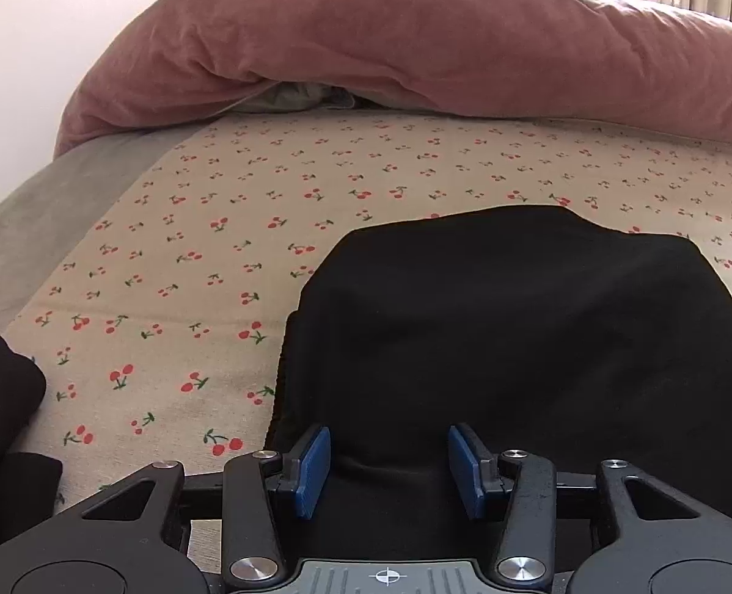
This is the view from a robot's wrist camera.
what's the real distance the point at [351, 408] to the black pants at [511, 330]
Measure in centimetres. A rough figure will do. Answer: 7 centimetres
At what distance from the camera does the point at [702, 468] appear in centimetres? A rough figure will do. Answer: 13 centimetres
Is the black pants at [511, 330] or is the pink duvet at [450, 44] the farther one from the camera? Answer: the pink duvet
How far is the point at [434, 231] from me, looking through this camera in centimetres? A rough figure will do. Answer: 24 centimetres
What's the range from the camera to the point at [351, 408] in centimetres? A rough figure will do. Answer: 16 centimetres
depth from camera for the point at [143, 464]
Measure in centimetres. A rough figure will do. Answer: 18 centimetres
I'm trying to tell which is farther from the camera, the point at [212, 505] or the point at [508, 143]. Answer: the point at [508, 143]
